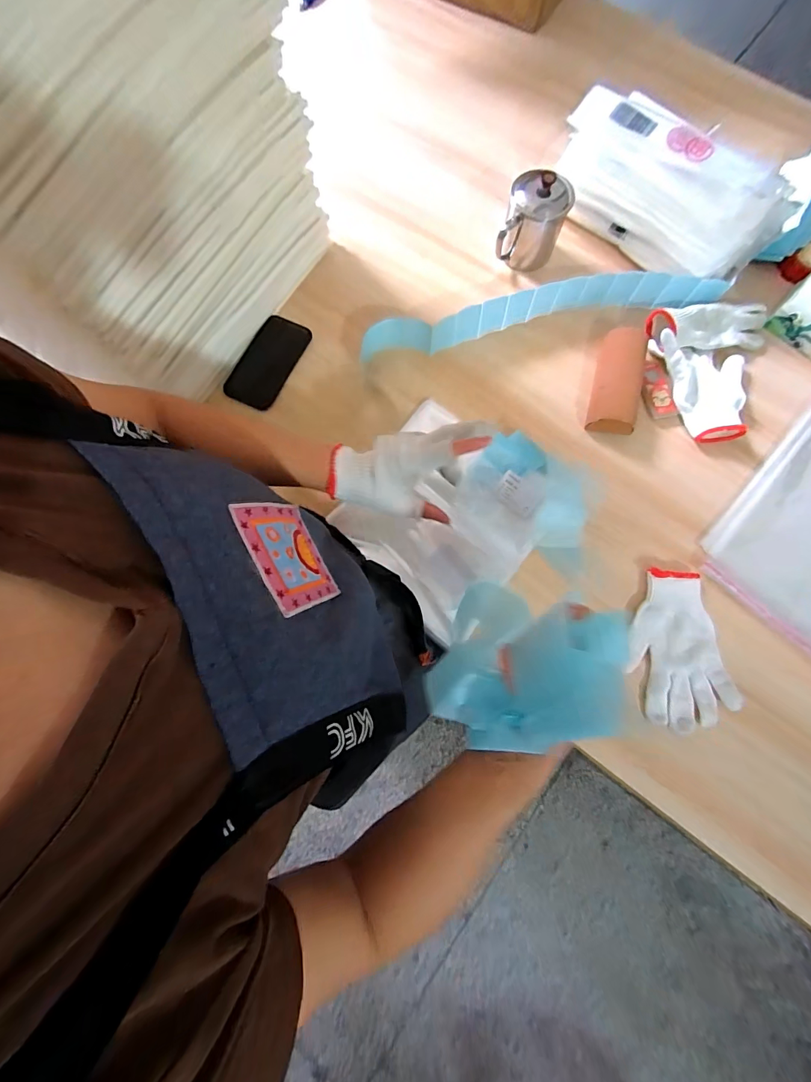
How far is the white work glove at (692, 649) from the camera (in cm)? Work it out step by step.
Edge pixels: (652, 567), (709, 728)
Real size parallel to the image plane ≈ 21.8 cm
Size in pixels = √((709 − 652)² + (728 − 567)²) = 171 px
Focal length ≈ 400 px
Distance from the camera = focal length × real size ÷ size in pixels = 400 × 21.8 ÷ 171 = 51.0 cm
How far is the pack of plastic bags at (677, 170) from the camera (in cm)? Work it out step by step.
Edge pixels: (568, 118), (778, 235)
Real size parallel to the image plane ≈ 36.9 cm
Size in pixels = √((778 − 568)² + (235 − 118)²) = 240 px
Distance from the camera = focal length × real size ÷ size in pixels = 400 × 36.9 ÷ 240 = 61.5 cm
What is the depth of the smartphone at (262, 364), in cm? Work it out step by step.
Edge pixels: (291, 321), (241, 404)
Real size parallel to the image plane ≈ 14.7 cm
Size in pixels = √((291 − 241)² + (404 − 321)²) = 97 px
Distance from the camera = focal length × real size ÷ size in pixels = 400 × 14.7 ÷ 97 = 60.6 cm
